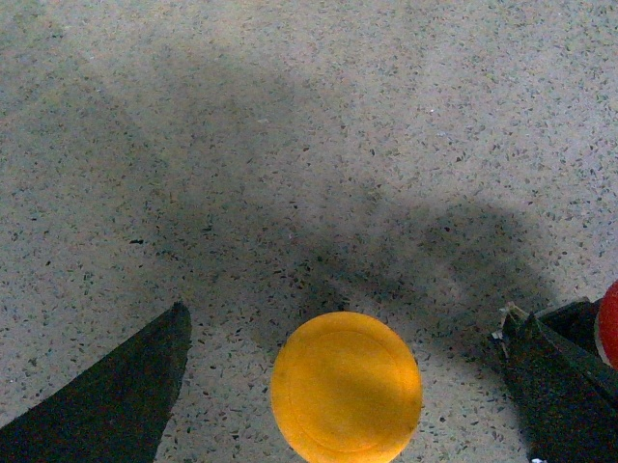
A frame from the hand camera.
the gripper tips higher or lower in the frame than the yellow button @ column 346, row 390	higher
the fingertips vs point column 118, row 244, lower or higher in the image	lower
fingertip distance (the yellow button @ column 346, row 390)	1.9 cm
